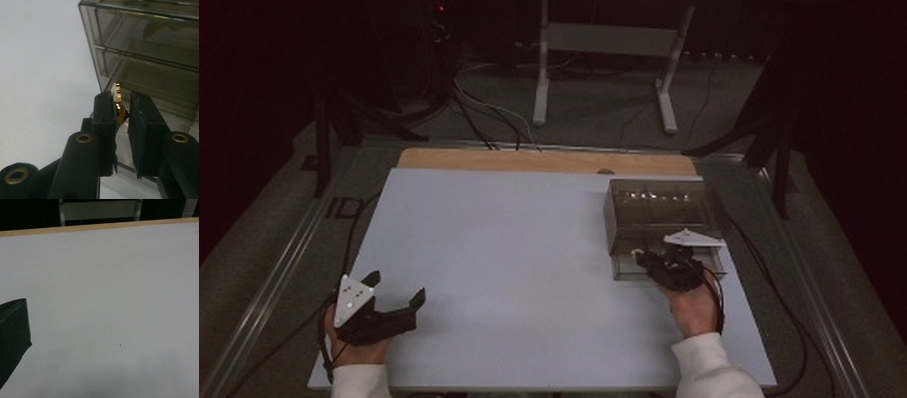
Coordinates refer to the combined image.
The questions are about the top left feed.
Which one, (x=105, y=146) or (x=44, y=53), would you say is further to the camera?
(x=44, y=53)

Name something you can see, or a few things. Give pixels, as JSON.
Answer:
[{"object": "small gold metal knob", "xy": [119, 111]}]

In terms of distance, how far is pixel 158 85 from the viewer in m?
0.142

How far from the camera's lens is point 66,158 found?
61 millimetres

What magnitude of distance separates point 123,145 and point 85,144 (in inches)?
4.25

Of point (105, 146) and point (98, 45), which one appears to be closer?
point (105, 146)

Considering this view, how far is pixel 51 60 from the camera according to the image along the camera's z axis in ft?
0.798

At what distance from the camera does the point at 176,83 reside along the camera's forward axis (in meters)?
0.132

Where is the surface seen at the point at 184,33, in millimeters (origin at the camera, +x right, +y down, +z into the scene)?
(44, -35, 100)

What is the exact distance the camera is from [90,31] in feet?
0.421

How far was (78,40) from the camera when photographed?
25.6 centimetres

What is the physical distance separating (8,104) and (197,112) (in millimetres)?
190

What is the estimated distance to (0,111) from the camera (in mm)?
212

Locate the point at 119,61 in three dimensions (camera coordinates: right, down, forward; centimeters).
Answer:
(1.4, -2.8, 14.0)

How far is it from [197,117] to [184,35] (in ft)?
0.269

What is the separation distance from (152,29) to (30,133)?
147 mm

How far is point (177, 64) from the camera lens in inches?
4.65

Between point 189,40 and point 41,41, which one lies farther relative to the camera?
point 41,41
